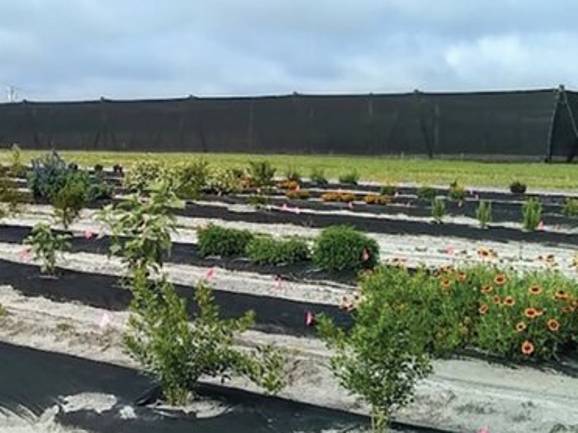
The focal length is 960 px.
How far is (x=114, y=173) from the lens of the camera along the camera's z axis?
91.7 feet

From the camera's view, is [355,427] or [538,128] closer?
[355,427]

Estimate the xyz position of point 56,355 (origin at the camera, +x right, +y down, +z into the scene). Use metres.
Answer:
(-2.11, 1.28, 8.55)

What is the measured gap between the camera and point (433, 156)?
34490 mm

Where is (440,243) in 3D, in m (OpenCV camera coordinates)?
(2.51, 0.46, 16.78)

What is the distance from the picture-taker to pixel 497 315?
9.07m

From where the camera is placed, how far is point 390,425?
7.22 m

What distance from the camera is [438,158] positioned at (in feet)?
113

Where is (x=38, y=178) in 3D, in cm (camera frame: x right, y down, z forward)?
(-560, -86, 2092)

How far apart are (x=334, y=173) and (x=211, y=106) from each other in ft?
36.4

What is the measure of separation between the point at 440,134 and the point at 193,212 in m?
15.9

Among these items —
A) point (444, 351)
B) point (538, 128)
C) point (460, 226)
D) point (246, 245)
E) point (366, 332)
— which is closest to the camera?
point (366, 332)

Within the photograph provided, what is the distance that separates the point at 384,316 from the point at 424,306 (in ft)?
7.90

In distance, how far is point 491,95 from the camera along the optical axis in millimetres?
33275

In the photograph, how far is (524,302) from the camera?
912 centimetres

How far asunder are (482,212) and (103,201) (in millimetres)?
8631

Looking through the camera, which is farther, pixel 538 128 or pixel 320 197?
pixel 538 128

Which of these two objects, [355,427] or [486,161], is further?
[486,161]

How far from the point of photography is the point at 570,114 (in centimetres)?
3285

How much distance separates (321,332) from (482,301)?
100.0 inches

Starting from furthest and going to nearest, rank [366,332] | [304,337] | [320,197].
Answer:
[320,197] > [304,337] > [366,332]

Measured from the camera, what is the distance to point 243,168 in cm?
2803

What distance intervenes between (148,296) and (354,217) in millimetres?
11605
